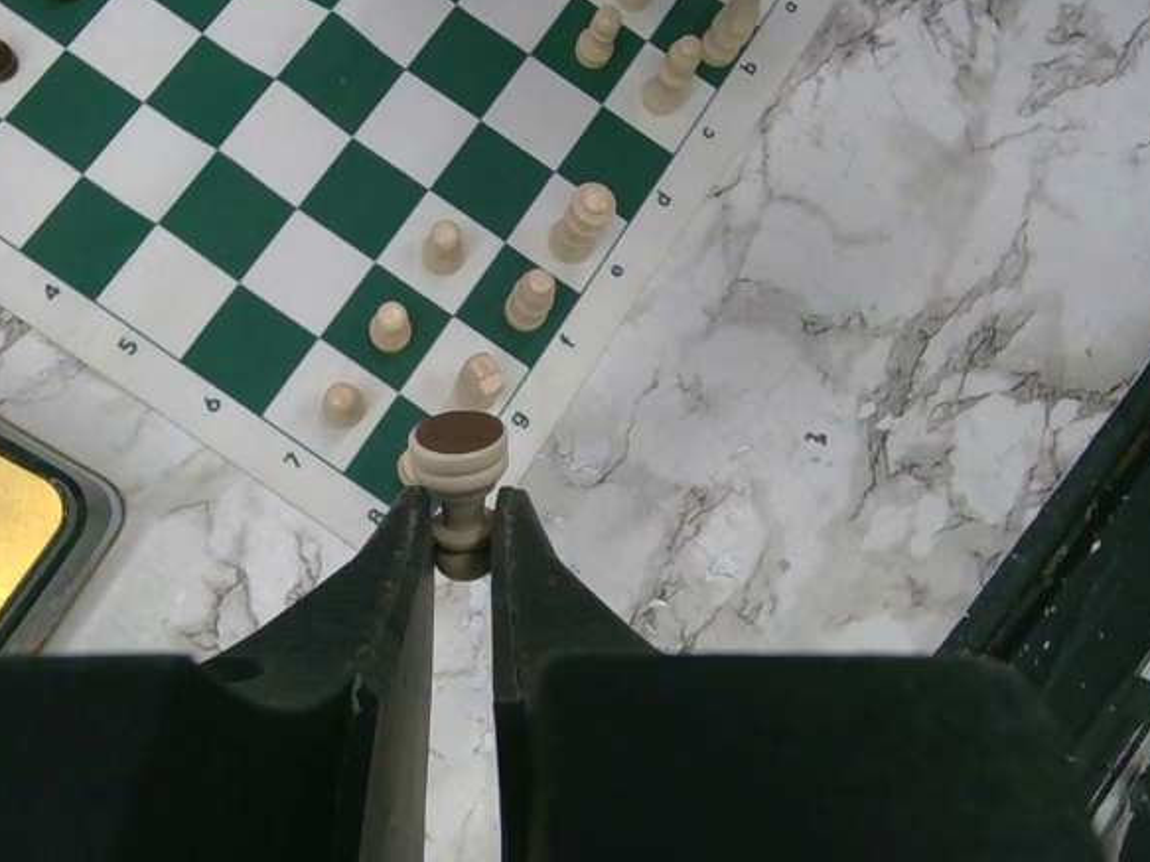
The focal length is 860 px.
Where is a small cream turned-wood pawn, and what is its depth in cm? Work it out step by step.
Location: (665, 87)
Edge pixels: (651, 113), (700, 41)
Apparent span = sqrt((700 - 651)**2 + (113 - 41)**2) = 87 px
Physical span ~ 3.6 cm
Depth = focal length * physical span / apparent span = 860 * 3.6 / 87 = 35.6 cm
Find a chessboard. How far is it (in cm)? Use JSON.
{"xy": [300, 87], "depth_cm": 34.1}
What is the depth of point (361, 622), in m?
0.087
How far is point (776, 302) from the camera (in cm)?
35.5
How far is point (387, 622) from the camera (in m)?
0.087
